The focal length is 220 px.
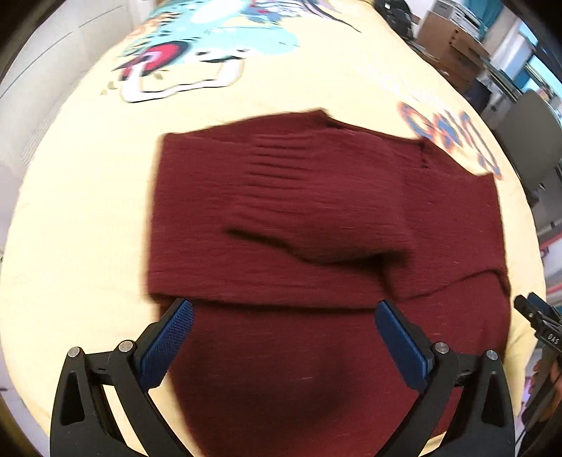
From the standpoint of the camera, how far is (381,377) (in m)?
0.148

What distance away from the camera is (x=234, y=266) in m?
0.162

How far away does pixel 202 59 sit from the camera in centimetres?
27.2

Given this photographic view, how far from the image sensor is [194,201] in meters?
0.173

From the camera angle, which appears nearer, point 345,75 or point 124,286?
point 124,286

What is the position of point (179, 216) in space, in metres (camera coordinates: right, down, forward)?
(-0.088, -0.018, 0.168)

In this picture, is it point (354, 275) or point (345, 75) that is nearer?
point (354, 275)

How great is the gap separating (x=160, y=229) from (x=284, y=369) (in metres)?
0.152

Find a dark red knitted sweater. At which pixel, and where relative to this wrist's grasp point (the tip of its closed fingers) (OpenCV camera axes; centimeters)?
(315,225), offset (2.5, -4.4, 3.0)

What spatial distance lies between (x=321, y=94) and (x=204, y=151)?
0.633 ft

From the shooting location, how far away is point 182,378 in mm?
129

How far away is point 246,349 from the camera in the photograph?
0.474 feet

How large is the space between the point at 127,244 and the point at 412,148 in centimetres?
35.1

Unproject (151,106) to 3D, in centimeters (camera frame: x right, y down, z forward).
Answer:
(-18.7, -18.6, 22.3)

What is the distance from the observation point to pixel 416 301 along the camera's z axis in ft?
0.571

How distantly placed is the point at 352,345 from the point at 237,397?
0.334 ft

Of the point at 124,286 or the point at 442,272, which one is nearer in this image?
the point at 124,286

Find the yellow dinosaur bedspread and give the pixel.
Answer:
[87,197]

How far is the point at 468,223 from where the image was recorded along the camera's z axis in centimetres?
21.1
